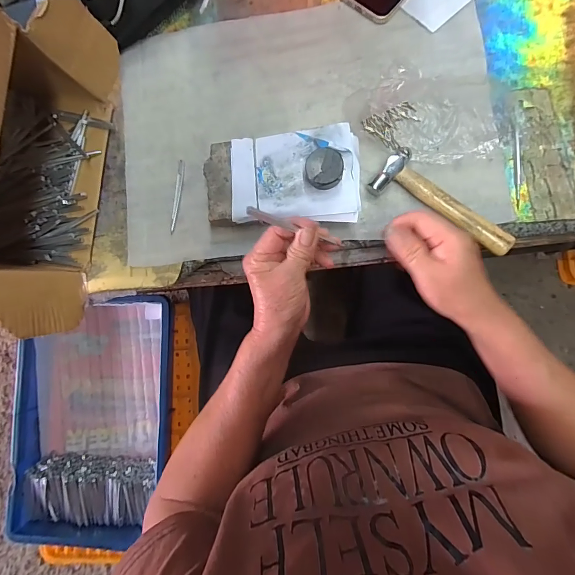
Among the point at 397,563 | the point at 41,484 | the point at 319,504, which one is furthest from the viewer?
the point at 41,484

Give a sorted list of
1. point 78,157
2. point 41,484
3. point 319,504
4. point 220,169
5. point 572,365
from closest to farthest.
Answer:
1. point 319,504
2. point 220,169
3. point 78,157
4. point 41,484
5. point 572,365

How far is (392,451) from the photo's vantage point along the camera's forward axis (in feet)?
0.945

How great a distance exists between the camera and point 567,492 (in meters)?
0.234

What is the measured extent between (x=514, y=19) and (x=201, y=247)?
44.9 centimetres

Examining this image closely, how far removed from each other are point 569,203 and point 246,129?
369 mm

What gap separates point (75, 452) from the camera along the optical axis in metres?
0.684

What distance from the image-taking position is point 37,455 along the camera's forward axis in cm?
66.2

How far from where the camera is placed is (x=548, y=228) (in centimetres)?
38.4

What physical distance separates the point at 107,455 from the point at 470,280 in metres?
0.696

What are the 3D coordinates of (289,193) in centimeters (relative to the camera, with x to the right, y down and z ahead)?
(0.0, -10.3, 37.4)

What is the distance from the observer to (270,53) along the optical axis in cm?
41.1

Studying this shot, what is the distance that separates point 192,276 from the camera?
1.441 ft

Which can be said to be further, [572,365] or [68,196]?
[572,365]

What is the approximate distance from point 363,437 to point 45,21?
467 millimetres

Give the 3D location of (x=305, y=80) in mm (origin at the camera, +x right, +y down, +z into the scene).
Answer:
(21, -252, 410)

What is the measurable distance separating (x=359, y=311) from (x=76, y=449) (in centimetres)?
59.2

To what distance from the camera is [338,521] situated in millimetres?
249

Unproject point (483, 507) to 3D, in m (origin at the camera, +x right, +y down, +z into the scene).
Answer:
(0.117, 0.130, 0.234)

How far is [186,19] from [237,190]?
254 mm

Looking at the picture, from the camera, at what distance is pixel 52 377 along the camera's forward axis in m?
0.687

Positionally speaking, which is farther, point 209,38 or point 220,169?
point 209,38

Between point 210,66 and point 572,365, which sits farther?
point 572,365
